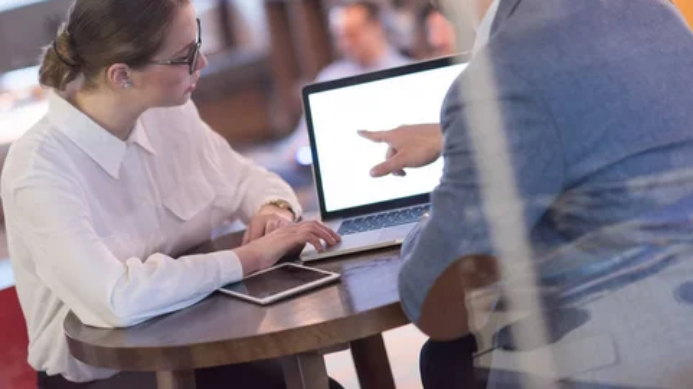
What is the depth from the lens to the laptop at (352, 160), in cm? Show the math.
Edge pixels: (383, 69), (383, 248)
Real size parallel to the image plane: about 27.5 cm
Apparent size = 248 - 69 = 179 px
Focal length: about 2210 px
Distance from the camera = focal length * real size / apparent size = 2210 * 27.5 / 179 = 339.5 cm
